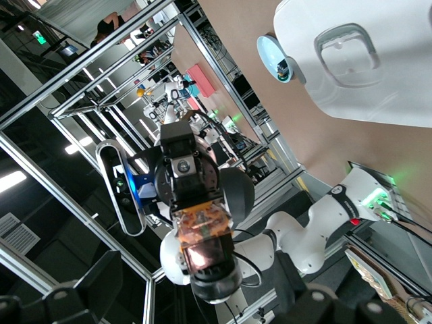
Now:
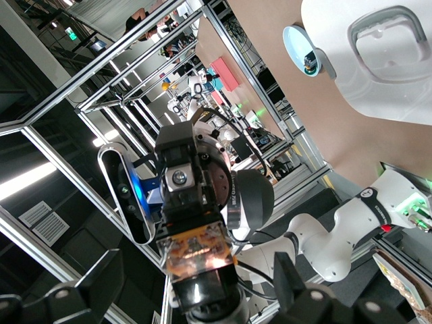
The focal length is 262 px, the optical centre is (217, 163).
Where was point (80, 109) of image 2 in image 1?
[53, 114]
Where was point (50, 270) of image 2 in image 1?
[26, 279]
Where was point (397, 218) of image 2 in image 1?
[364, 211]
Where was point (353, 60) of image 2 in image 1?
[320, 68]
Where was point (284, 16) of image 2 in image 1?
[258, 26]
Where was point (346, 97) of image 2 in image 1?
[315, 100]
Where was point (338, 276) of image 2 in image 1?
[313, 268]
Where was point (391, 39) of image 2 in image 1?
[349, 50]
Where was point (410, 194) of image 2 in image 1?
[374, 189]
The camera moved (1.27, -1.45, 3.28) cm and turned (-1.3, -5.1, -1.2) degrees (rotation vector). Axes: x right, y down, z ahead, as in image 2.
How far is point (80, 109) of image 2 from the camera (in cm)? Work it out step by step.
Match in image 1: (53, 114)
Lens distortion: small
With the camera's turn undone = (53, 114) rotated by (1.3, 5.1, 1.2) degrees = (84, 107)
Parallax in x = 84 − 80 = 4 px, too small to triangulate
Depth by eye ≈ 201.8 cm
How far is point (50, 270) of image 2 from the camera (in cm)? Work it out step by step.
Match in image 1: (26, 279)
Lens distortion: small
With the camera's turn undone = (26, 279) rotated by (1.3, 5.1, 1.2) degrees = (59, 262)
Parallax in x = 59 − 50 = 9 px, too small to triangulate
Depth by eye ≈ 90.9 cm
